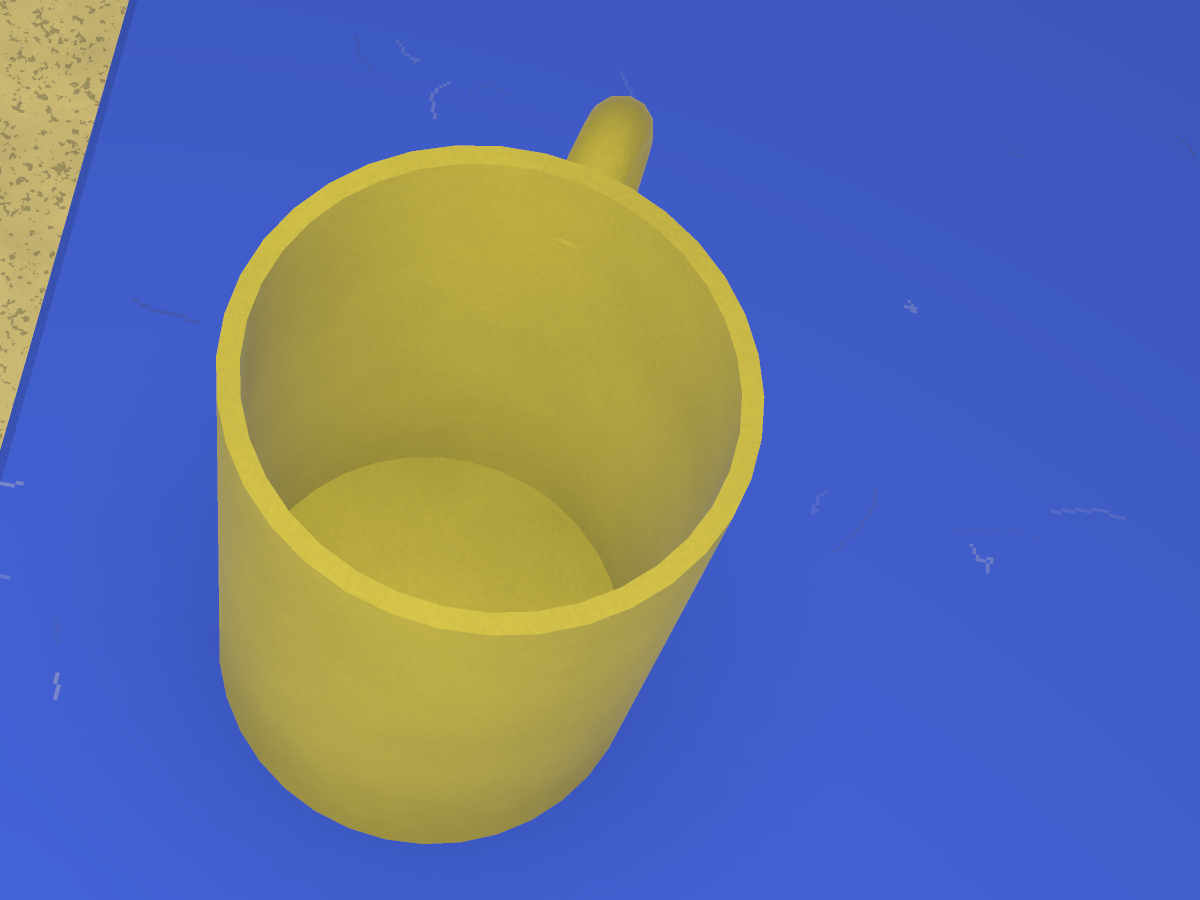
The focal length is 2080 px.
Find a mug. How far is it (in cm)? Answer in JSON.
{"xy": [470, 469], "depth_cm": 36.7}
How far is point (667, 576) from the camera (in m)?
0.261
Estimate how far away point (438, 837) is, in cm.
33.8
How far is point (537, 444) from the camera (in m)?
0.354
